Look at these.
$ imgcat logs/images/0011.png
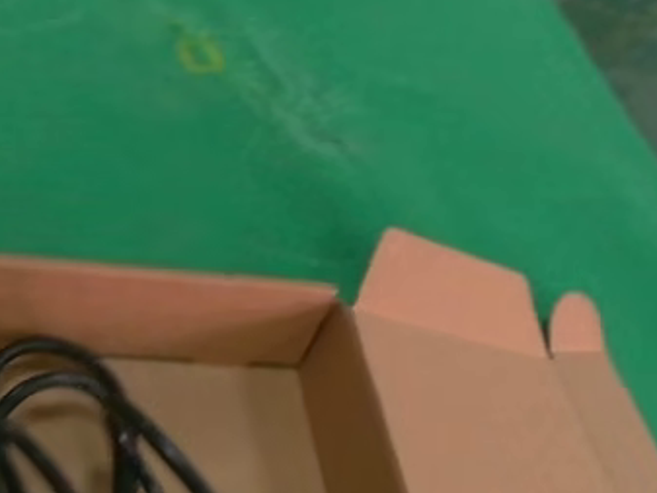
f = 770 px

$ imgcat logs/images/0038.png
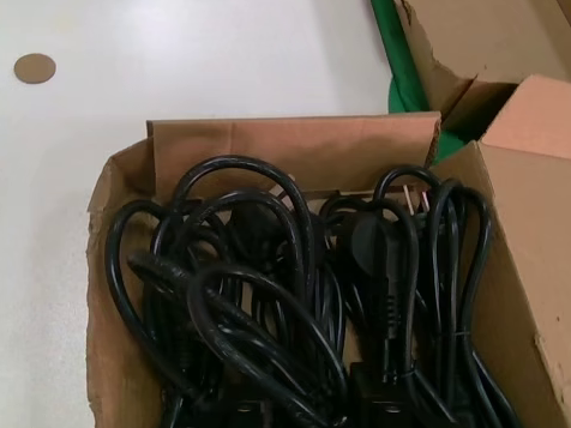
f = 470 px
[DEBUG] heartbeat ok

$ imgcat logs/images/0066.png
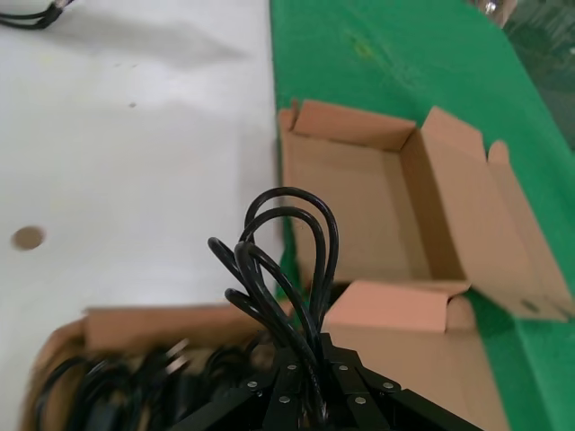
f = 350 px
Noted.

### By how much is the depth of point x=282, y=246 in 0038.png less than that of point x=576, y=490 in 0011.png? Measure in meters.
0.166 meters

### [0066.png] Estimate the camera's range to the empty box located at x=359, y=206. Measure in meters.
about 0.468 meters

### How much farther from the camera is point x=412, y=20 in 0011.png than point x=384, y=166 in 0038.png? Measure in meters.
0.371 meters

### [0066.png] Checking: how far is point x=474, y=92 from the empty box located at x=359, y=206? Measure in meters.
about 0.423 meters

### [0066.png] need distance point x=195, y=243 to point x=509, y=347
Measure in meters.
about 0.383 meters

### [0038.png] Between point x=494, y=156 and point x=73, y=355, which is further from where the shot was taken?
point x=494, y=156

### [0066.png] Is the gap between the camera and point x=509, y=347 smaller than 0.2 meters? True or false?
false

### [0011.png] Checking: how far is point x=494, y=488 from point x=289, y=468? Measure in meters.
about 0.096 meters

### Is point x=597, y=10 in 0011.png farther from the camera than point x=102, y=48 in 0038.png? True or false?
true

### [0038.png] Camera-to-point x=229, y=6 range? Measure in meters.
about 0.369 meters

